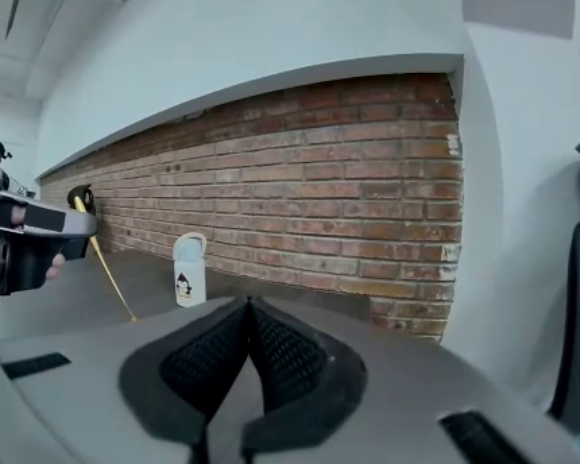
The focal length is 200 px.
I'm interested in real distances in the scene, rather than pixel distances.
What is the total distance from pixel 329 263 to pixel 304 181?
0.27m

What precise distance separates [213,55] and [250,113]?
251 millimetres

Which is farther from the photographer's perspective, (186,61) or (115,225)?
(115,225)

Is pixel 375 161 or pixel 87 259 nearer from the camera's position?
pixel 375 161

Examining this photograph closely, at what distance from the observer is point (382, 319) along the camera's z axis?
2.045ft

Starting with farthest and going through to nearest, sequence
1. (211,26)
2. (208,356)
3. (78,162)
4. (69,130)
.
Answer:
1. (78,162)
2. (69,130)
3. (211,26)
4. (208,356)

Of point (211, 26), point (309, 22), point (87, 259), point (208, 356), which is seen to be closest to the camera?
point (208, 356)

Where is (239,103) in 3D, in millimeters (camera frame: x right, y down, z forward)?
(-181, -485, 657)

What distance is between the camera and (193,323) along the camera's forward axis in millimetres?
79

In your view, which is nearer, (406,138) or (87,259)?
(406,138)

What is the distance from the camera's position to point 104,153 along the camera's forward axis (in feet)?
3.30

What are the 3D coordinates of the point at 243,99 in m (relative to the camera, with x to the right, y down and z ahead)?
(-0.164, -0.497, 0.650)

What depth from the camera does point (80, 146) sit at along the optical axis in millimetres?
897

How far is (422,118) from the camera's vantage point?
0.50 meters

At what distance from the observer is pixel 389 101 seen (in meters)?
0.52

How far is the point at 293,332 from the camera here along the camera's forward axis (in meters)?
0.09

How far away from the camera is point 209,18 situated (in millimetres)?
486

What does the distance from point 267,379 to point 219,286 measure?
0.61 metres

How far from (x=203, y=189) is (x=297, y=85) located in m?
0.53

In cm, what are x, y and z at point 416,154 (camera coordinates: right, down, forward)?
(36.9, -20.7, 52.6)

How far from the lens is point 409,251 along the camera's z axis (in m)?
0.57

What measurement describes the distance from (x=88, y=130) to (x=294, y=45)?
141.3 cm

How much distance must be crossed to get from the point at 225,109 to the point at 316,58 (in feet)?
1.35
